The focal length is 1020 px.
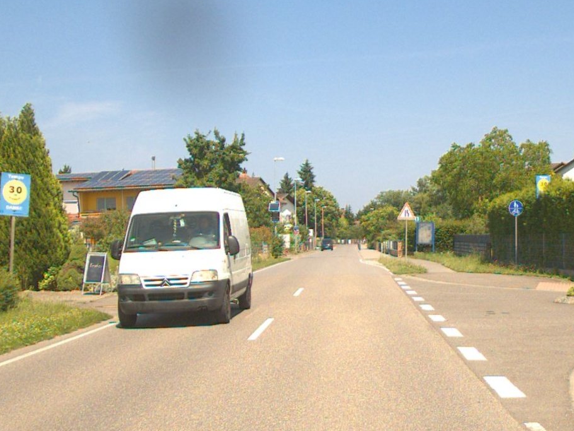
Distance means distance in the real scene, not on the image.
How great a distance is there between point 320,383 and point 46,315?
10.7m

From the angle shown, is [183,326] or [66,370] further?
[183,326]

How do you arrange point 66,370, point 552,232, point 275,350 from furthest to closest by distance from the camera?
1. point 552,232
2. point 275,350
3. point 66,370

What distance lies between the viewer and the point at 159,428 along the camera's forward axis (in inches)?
322

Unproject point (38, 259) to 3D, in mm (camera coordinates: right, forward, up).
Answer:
(-7795, 32688, -1317)

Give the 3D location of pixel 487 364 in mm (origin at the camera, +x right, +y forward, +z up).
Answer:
(2456, 12272, -1733)

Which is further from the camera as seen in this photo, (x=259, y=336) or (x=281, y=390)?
(x=259, y=336)

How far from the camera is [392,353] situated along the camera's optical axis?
1341cm

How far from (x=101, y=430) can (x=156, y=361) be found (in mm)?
4595

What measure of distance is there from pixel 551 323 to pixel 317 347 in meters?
5.90

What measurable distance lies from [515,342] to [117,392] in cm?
671

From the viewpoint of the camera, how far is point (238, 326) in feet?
58.0

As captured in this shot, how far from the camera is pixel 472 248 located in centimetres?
5901

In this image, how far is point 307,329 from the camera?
16842 mm

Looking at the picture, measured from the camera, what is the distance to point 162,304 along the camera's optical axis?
1873cm

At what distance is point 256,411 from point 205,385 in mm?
1712

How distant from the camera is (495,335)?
51.5 ft

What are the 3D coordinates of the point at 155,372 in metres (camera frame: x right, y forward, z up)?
(-1.51, 11.89, -1.74)

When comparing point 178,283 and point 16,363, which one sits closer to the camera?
point 16,363

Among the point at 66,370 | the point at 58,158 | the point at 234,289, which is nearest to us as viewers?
the point at 66,370

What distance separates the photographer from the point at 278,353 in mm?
13394

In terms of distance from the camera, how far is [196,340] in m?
15.3

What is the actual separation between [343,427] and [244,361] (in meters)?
4.46
